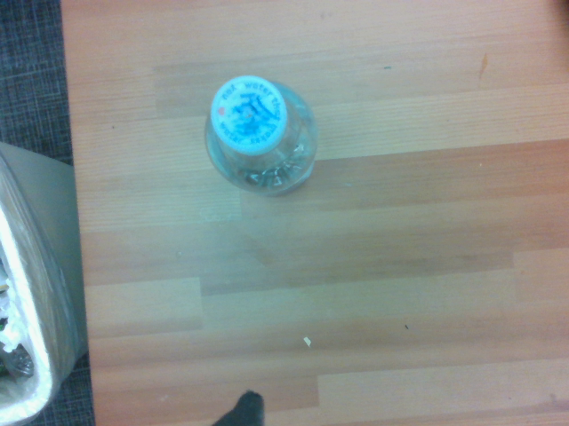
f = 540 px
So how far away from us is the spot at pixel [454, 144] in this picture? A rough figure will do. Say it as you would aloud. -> Four hundred twenty-two millimetres.
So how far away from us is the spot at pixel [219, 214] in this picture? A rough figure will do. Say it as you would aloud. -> Four hundred twenty-three millimetres.
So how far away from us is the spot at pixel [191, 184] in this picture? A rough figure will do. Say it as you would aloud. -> Four hundred twenty-four millimetres.
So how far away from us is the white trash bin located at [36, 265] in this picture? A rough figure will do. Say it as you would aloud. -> Five hundred fifty-four millimetres.
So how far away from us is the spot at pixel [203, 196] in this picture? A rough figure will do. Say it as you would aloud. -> Four hundred twenty-four millimetres.
